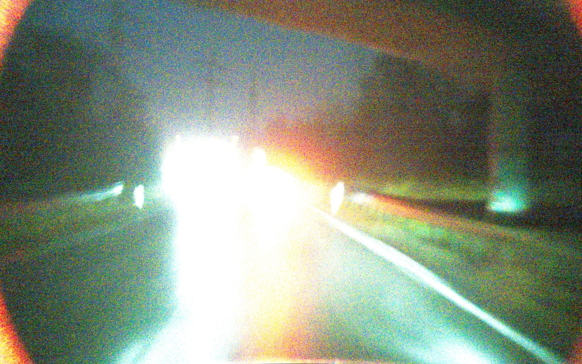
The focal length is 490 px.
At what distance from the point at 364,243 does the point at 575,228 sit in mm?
8501

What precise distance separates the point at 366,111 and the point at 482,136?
10009mm

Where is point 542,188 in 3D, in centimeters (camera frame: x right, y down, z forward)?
(1008, 36, 2000)

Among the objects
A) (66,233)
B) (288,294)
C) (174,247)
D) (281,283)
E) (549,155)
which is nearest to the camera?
(288,294)

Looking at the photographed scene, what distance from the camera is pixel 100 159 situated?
3341 cm

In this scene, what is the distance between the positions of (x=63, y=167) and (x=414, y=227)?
16.0 metres

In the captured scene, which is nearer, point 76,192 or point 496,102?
point 496,102

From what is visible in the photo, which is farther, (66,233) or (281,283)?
(66,233)

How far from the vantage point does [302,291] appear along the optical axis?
6795 millimetres

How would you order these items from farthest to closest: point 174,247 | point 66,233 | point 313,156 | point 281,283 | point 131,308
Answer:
point 313,156 → point 66,233 → point 174,247 → point 281,283 → point 131,308

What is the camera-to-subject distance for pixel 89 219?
1674 cm

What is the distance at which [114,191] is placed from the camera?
3102 centimetres

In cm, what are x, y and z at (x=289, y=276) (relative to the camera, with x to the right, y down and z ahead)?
(-9, 148, 781)

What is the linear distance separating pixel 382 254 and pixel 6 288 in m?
6.64

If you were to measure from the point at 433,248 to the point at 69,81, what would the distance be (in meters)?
20.7

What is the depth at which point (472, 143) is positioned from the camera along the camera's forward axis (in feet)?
82.4

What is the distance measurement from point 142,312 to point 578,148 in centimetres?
2222

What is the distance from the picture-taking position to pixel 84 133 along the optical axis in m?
29.2

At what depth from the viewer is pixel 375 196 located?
2869cm

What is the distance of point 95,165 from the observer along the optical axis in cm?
3016

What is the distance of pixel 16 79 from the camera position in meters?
33.3

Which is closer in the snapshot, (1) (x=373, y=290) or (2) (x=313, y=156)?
(1) (x=373, y=290)

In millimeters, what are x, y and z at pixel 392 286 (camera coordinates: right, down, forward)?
(1377, 1458, 6965)
